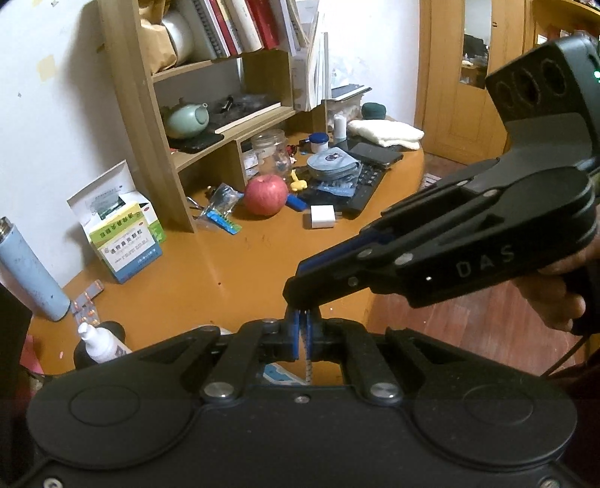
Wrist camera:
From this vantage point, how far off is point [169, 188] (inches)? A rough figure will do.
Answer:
Somewhere near 18 in.
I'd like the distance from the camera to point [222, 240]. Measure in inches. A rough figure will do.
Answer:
About 20 in from the camera.
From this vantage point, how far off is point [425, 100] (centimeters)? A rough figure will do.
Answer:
201 cm, roughly.
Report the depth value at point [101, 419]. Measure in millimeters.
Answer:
I'd say 38 mm.
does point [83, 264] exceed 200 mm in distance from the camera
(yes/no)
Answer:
Yes
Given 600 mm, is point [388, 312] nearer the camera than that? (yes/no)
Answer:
No
